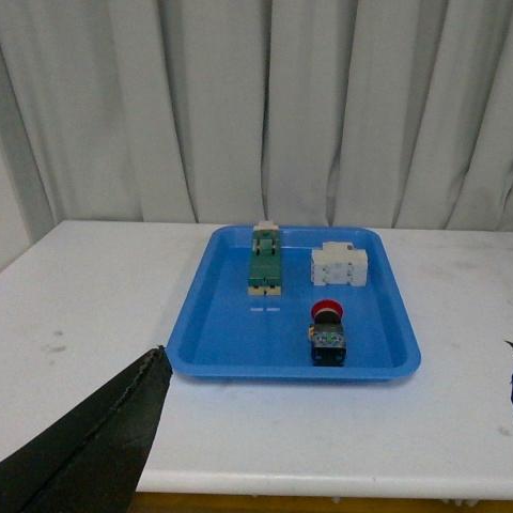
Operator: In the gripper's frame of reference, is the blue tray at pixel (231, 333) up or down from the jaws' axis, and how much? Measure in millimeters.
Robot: down by 255 millimeters
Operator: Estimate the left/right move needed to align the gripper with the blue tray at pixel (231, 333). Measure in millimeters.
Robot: left by 85 millimeters
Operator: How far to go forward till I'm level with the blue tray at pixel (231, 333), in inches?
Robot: 12.5 inches
